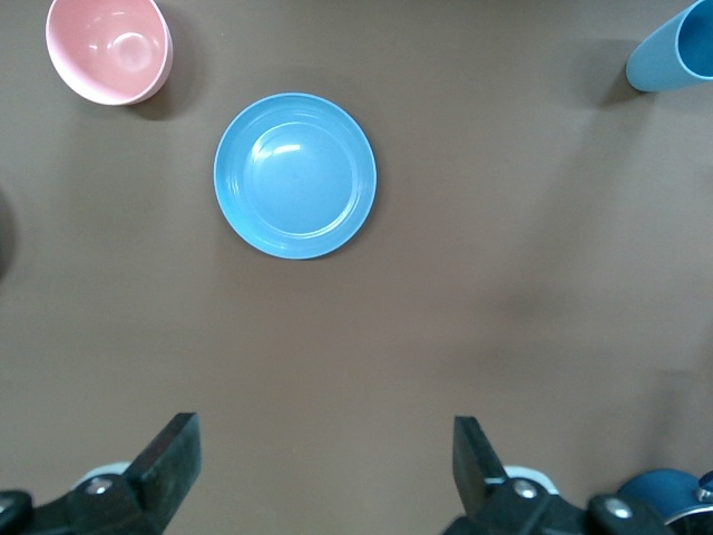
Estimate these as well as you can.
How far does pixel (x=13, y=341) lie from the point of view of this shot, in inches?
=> It's about 23 in away.
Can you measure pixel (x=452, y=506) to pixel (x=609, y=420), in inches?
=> Straight line: 10 in.
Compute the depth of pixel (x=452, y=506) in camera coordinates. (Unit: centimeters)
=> Depth: 62 cm.
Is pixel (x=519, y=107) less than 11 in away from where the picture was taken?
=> no
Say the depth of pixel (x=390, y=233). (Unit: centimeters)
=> It's roughly 56 cm from the lens.
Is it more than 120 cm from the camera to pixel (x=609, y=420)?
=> no
